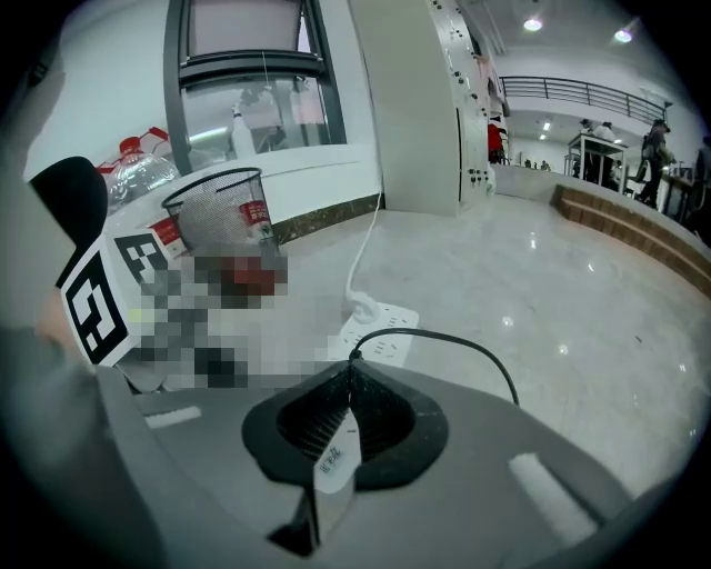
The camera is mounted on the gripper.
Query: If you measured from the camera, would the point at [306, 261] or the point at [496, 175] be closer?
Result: the point at [306, 261]
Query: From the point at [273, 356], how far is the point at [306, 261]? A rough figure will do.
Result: ~312 millimetres
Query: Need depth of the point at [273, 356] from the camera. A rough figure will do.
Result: ~224 millimetres
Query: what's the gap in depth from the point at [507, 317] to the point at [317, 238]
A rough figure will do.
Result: ~459 millimetres
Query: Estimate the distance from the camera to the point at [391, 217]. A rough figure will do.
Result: ~778 millimetres
